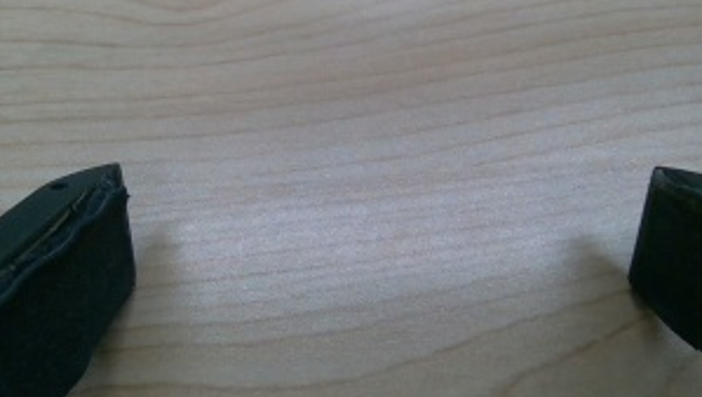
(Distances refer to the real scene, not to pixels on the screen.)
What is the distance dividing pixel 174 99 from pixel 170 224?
0.109ft

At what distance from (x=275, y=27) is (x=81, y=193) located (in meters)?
0.078

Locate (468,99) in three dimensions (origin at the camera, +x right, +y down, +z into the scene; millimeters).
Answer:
(29, -25, 128)

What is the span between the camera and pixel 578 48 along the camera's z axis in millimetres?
135

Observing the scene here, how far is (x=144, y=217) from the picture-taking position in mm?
118

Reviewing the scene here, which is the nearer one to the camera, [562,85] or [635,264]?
[635,264]

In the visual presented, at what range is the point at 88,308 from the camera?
0.256 feet

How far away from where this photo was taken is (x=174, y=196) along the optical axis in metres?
0.118

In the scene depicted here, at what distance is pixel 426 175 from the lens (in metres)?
0.120

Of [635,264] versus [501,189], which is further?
[501,189]

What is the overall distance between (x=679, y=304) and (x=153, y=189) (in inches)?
4.26

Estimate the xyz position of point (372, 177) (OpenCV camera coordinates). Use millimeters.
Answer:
(5, -5, 120)

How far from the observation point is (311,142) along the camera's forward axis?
0.123 meters

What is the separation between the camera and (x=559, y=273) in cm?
11.5

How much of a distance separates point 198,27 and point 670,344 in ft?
0.429

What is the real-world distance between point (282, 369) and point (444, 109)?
7.2 centimetres

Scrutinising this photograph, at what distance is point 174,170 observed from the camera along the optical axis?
0.394 ft

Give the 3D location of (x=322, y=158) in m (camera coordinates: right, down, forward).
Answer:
(-0.007, -0.010, 0.122)

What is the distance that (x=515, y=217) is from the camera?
0.386 ft

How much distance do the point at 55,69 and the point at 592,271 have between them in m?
0.142
